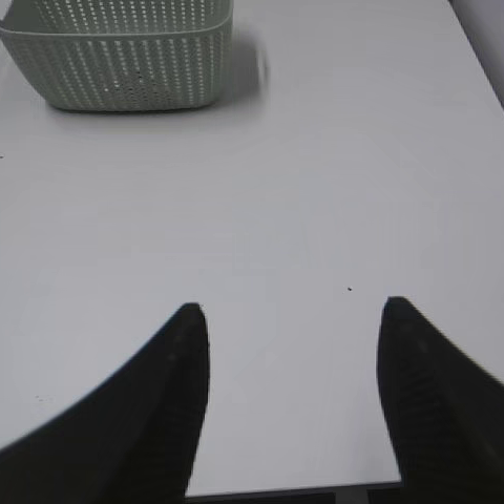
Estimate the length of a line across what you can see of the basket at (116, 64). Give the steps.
True span ~ 18.5 cm
Edges: (11, 56), (227, 56)
Span in pixels = 227 - 11 = 216 px
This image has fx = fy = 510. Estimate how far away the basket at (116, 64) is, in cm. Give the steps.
Distance from the camera = focal length * true span / span in pixels = 510 * 18.5 / 216 = 43.7 cm
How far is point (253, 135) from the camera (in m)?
0.493
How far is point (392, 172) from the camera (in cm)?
46.8
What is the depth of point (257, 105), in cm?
52.2
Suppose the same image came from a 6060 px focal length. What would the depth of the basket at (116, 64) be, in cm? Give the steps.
Distance from the camera = focal length * true span / span in pixels = 6060 * 18.5 / 216 = 519.0 cm
